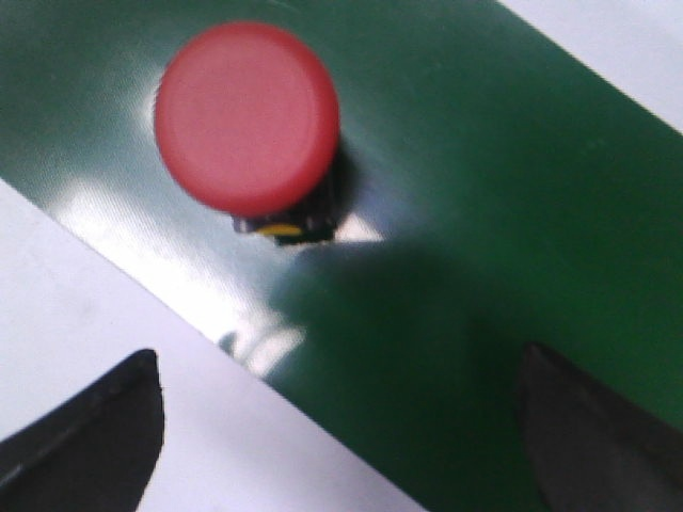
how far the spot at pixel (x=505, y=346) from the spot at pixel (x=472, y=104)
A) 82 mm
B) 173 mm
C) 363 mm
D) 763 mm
A
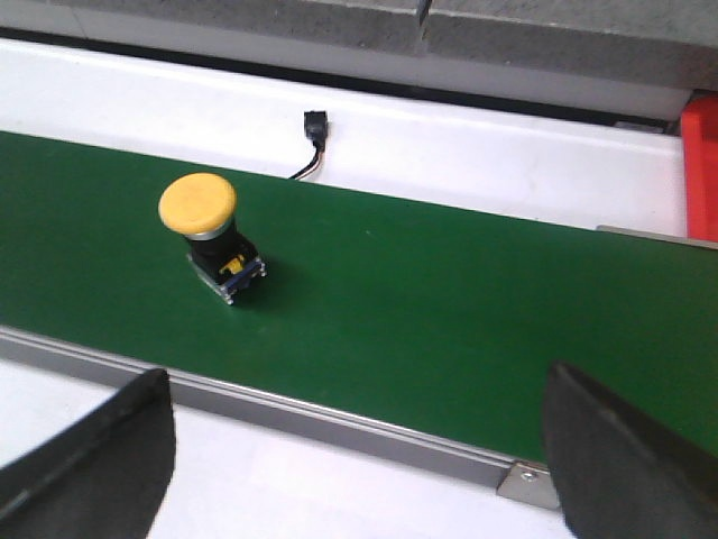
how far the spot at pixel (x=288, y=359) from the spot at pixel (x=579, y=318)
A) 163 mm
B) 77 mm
A
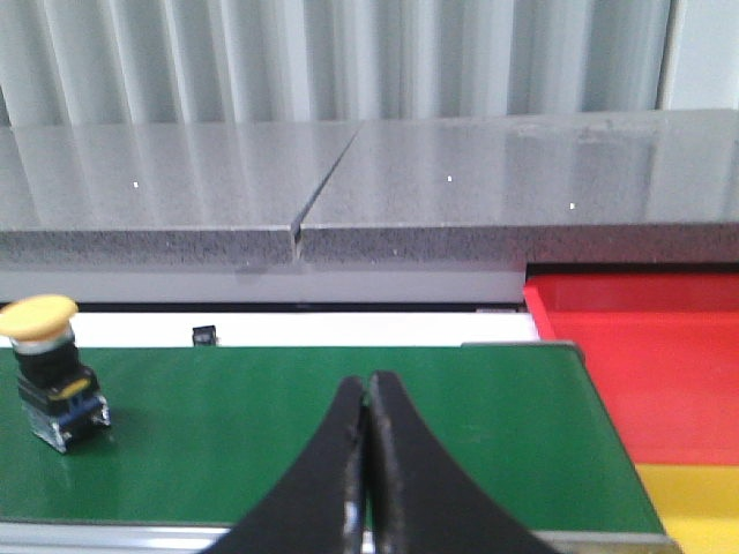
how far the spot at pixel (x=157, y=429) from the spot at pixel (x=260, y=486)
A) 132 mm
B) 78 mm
B
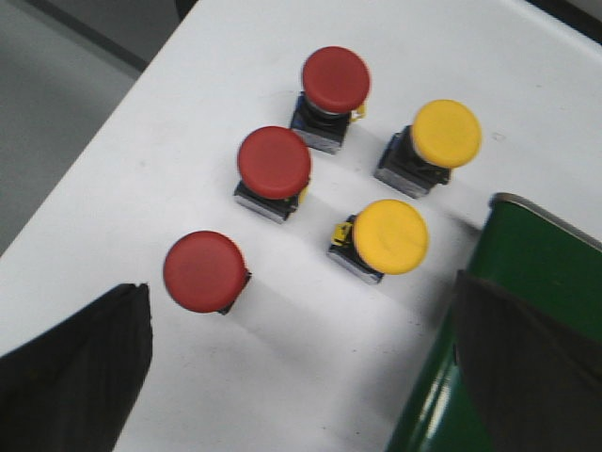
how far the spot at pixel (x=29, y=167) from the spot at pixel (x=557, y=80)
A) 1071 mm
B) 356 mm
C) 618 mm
A
